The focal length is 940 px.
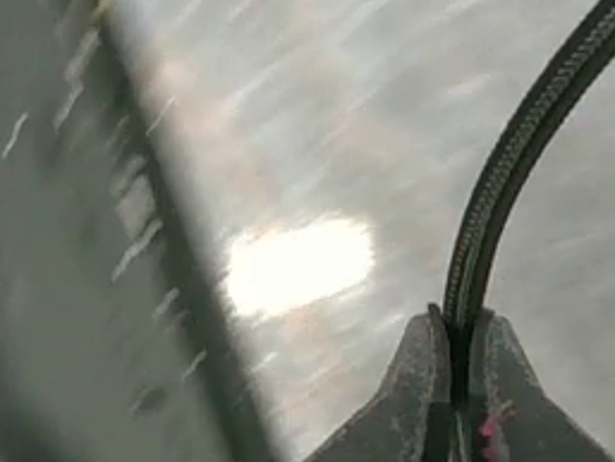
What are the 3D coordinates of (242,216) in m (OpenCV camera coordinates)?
(-0.016, -0.004, 0.254)

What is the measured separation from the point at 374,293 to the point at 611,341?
0.217 ft

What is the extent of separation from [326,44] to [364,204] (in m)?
0.043

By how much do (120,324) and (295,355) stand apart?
0.048 metres

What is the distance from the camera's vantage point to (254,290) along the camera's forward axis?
0.851 feet

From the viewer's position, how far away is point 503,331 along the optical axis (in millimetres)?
131

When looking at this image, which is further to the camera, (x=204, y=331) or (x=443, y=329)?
(x=204, y=331)

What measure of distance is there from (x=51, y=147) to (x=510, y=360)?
16.8 cm

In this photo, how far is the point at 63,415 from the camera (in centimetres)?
27.4

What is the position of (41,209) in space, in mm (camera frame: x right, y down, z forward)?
(-68, -6, 260)

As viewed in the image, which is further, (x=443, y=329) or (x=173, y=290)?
(x=173, y=290)

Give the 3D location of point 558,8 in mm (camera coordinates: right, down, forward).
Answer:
(63, -56, 228)

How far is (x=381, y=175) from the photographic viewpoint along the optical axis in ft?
0.807

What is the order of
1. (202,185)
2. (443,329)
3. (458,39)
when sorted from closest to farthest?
(443,329) < (458,39) < (202,185)

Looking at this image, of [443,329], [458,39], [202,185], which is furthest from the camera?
[202,185]

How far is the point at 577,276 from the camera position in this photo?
245 millimetres

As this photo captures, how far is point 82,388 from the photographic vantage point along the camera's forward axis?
0.891 feet

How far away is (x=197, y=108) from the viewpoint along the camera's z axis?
249mm

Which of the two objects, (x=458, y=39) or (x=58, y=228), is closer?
(x=458, y=39)

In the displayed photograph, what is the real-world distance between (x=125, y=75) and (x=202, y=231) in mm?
44

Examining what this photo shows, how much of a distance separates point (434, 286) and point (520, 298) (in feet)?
0.077

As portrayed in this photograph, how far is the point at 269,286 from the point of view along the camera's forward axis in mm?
258

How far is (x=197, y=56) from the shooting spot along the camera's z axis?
0.805 ft
